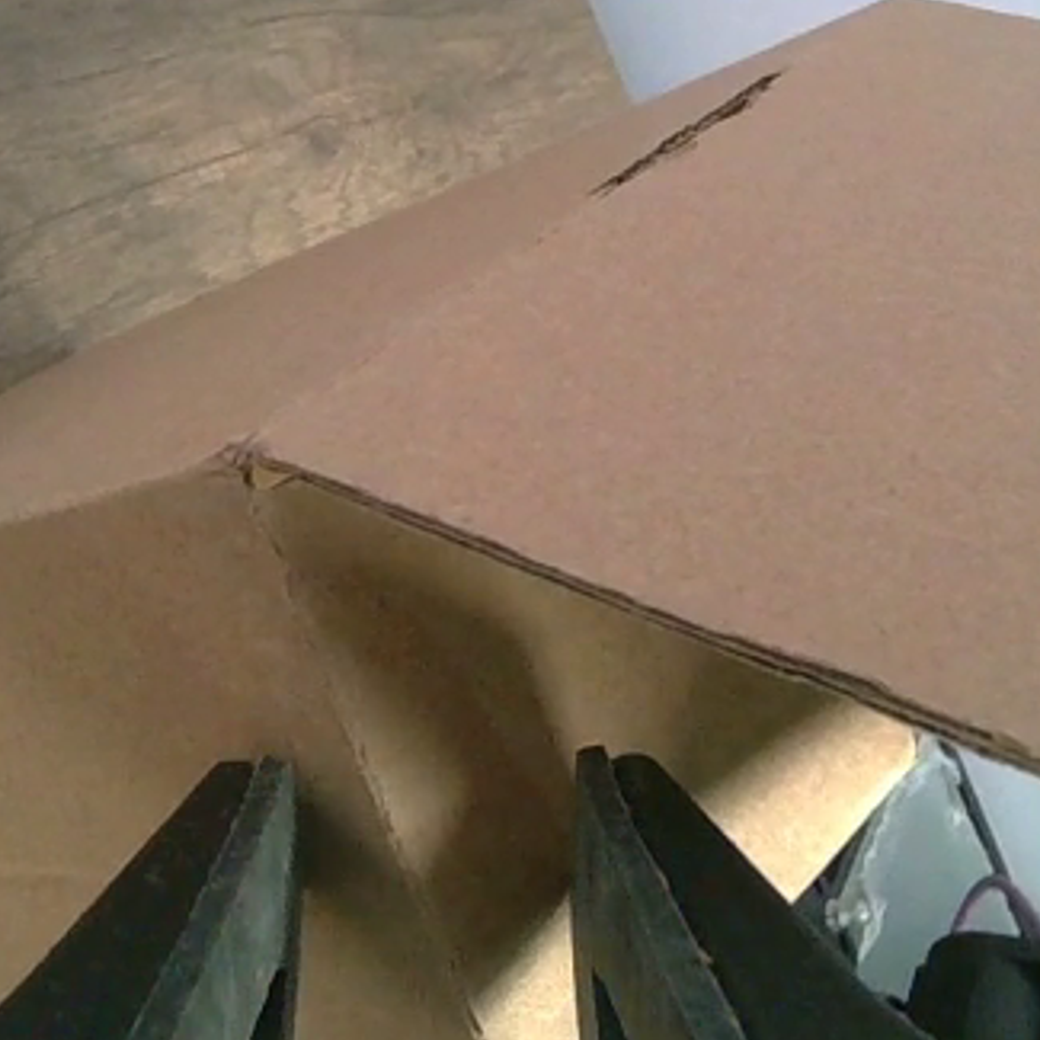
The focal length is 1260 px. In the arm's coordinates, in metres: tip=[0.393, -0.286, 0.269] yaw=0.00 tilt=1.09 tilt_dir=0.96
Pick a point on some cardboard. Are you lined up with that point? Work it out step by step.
Cardboard: at (916, 376)
Spot straight below the gripper: (436, 829)
Offset right in the picture ≈ 0.017 m
Offset up in the picture ≈ 0.033 m
Picture right, in the arm's axes = (cos(yaw), sin(yaw)) = (cos(0.00), sin(0.00)) = (1.000, 0.000)
Picture up, in the arm's axes = (-sin(yaw), cos(yaw)) = (0.000, 1.000)
Move = offset right * picture right + offset up * picture up = 0.017 * (1.000, 0.000) + 0.033 * (0.000, 1.000) = (0.017, 0.033) m
Target = tip + move = (0.393, -0.286) + (0.017, 0.033) = (0.410, -0.253) m
Length of the move = sqrt(0.017^2 + 0.033^2) = 0.037 m
Lined up (within 0.02 m)? 0.037 >= 0.02, so no
